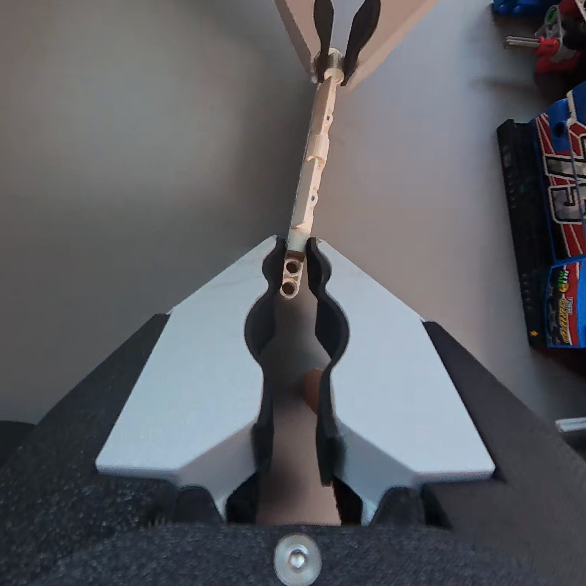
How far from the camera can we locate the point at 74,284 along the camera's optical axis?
0.143 meters

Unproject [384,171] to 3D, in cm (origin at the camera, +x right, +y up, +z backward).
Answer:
(3.8, 5.1, -16.5)

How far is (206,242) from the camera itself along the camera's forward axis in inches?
5.96

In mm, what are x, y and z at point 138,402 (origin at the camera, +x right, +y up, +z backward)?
(-28, -20, -75)

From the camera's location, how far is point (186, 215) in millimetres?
151

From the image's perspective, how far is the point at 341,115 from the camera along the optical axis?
165mm

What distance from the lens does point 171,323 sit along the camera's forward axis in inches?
3.69

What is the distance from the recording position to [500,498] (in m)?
0.061

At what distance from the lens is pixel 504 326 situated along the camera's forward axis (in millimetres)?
165

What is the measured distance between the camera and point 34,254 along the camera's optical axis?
142mm

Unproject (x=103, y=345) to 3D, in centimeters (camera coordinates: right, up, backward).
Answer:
(-6.6, -1.8, -14.2)

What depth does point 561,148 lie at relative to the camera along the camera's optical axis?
0.510 ft

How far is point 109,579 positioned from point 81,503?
1.5 cm
